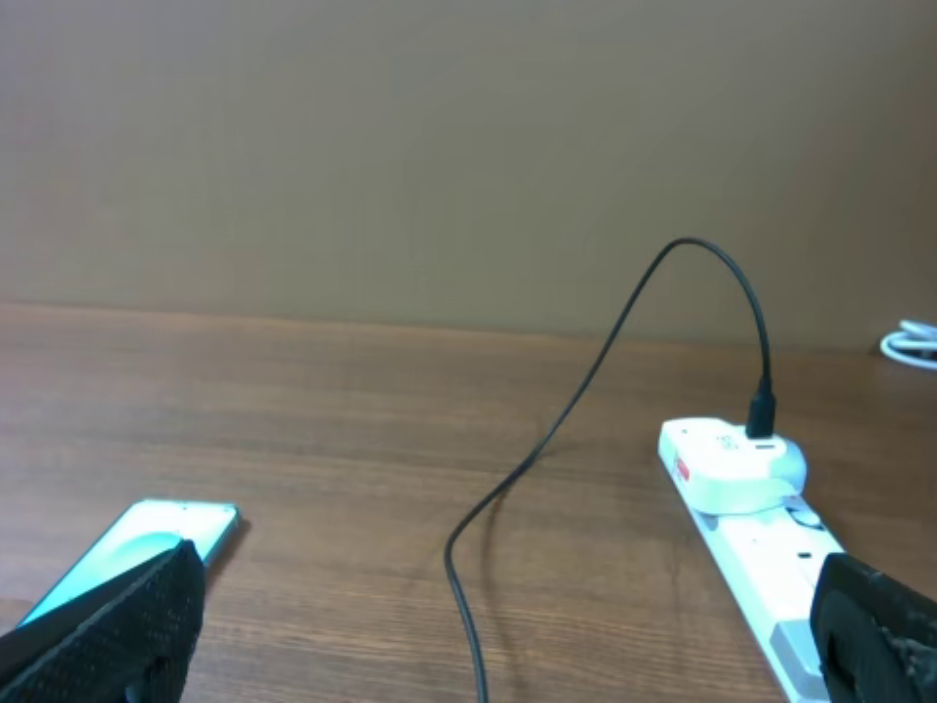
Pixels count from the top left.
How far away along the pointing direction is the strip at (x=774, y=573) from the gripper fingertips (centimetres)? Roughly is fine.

17 centimetres

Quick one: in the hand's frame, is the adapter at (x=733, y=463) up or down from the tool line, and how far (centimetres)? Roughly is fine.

down 13 centimetres

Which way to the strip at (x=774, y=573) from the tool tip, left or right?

right

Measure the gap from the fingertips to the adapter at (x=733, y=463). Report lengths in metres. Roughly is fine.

0.28 metres

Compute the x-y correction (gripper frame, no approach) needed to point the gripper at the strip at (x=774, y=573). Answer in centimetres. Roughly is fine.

right 13 centimetres and down 16 centimetres

